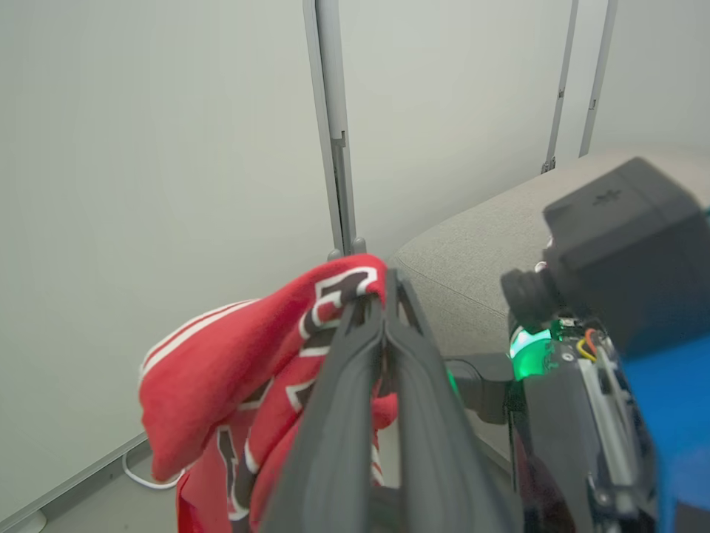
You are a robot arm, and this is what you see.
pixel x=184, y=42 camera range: 20.6 in.
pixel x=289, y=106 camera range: 26.0 in.
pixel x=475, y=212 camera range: 27.7 in.
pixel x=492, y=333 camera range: 18.3 in.
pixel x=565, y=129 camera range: 50.0 in.
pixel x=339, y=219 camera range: 32.9 in.
